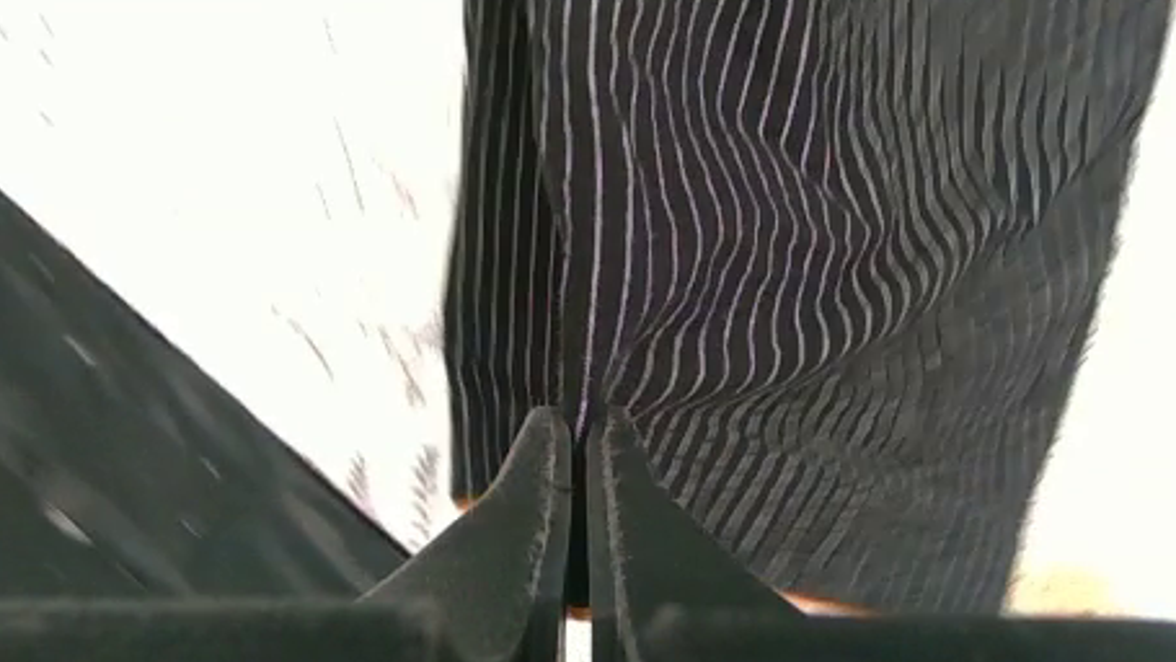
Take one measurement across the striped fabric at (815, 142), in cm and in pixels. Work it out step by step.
Actual size ≈ 16.9 cm
Edge pixels: (466, 142), (1133, 142)
Apparent size = 1133 − 466 = 667 px
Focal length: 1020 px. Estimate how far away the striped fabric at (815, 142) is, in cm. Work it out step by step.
Depth = focal length × actual size / apparent size = 1020 × 16.9 / 667 = 25.8 cm
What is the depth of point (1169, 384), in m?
0.260
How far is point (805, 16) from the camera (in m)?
0.252
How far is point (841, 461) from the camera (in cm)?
27.3
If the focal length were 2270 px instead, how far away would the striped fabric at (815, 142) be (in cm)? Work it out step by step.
Depth = focal length × actual size / apparent size = 2270 × 16.9 / 667 = 57.5 cm
